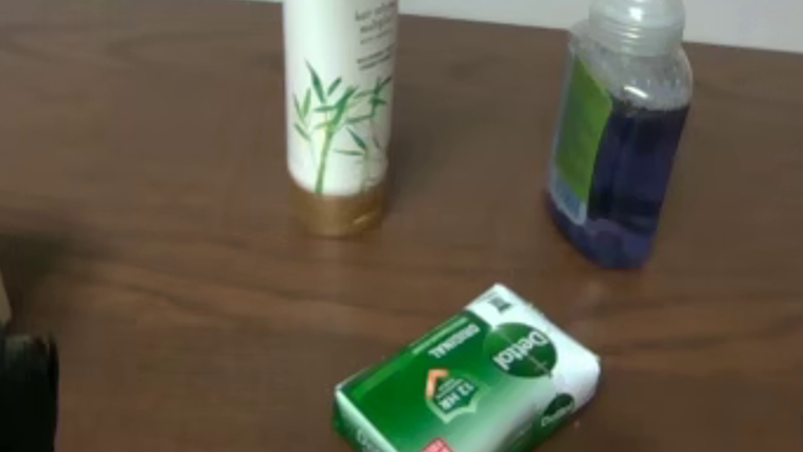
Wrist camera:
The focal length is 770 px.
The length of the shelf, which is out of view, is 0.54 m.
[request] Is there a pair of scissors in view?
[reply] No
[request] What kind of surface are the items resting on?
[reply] A brown wood-grain surface
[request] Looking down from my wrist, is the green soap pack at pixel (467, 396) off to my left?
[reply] no
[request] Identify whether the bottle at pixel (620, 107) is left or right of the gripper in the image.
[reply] right
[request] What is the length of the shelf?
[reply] 0.54 m
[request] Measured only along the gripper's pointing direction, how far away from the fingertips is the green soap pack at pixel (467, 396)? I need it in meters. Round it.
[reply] 0.13
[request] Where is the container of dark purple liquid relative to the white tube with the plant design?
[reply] It is to the right of the white tube.
